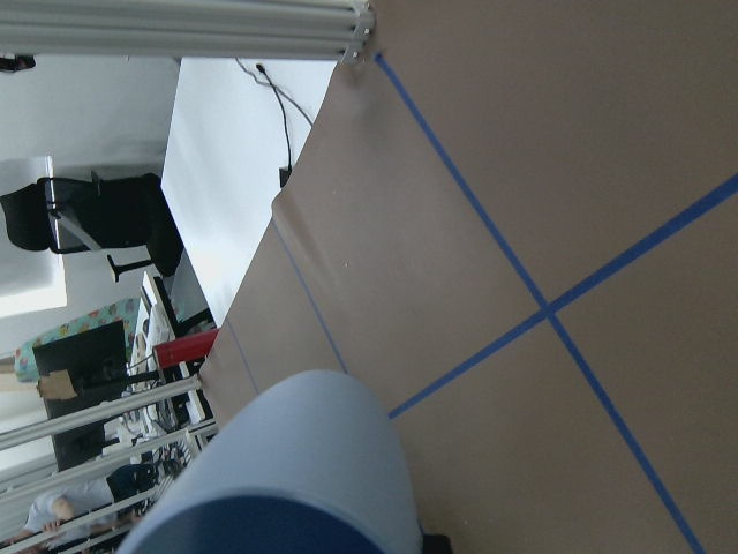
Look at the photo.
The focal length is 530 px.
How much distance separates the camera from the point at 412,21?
55.9 cm.
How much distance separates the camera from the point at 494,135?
50.5 cm.
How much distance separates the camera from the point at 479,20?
49.0 cm.
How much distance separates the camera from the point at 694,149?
36.8 cm.
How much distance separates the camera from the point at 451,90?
53.6 cm.
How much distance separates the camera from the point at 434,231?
60.1 cm.
